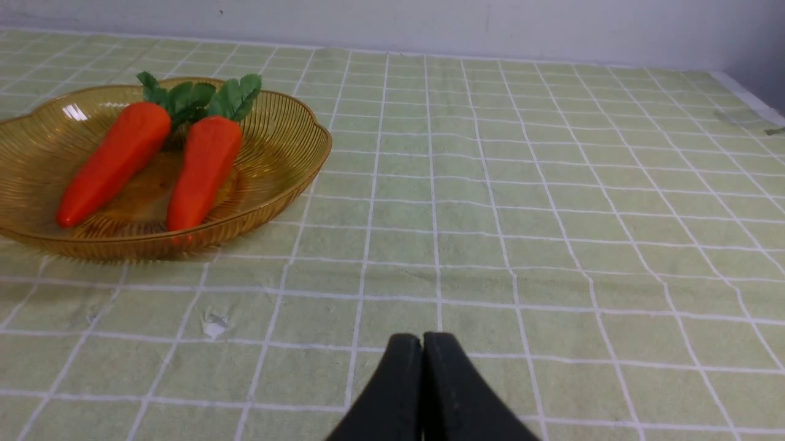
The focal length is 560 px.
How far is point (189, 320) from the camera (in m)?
0.312
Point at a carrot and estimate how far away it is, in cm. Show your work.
Location: (213, 141)
Edges: (185, 143), (234, 159)
Apparent size = sqrt((234 - 185)**2 + (159 - 143)**2) = 52 px
Actual size ~ 3.7 cm
Depth = focal length * actual size / apparent size = 560 * 3.7 / 52 = 39.8 cm
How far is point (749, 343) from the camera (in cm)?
32.2
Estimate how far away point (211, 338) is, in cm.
30.3
